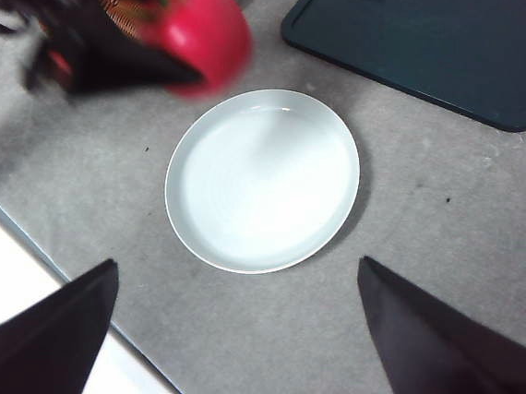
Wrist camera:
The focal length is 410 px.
**For the next grasp on the dark tray at x=430, y=24, shift left or shift right?**
right

**Work out how the tool tip must move in its own frame to touch the tomato at x=200, y=27. Answer in centimetres. No need to be exact.**
left 2 cm; up 6 cm; forward 14 cm

**Figure out whether the white plate at x=264, y=170 lies left or right of the hand.**
right

**Along the gripper's forward direction, how far do the fingertips have left to the dark tray at x=430, y=24 (centimetres)? No need to be exact.**
33 cm

